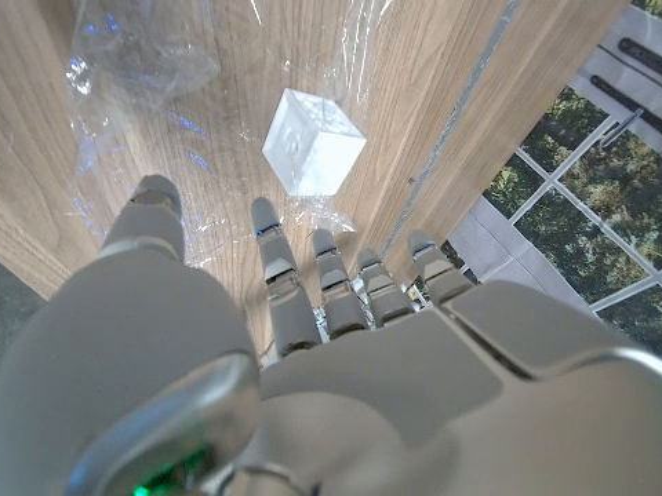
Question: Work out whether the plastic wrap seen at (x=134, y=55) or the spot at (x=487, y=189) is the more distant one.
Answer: The spot at (x=487, y=189) is more distant.

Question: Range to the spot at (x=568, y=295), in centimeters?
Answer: I'd estimate 62.4 cm.

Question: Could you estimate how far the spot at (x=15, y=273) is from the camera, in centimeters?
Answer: About 21.2 cm.

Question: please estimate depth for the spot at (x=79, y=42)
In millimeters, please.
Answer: 146 mm from the camera.

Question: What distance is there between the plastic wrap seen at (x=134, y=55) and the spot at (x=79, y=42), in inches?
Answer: 1.0 in or so.

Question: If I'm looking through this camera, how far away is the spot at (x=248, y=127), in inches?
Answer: Estimated at 9.4 in.

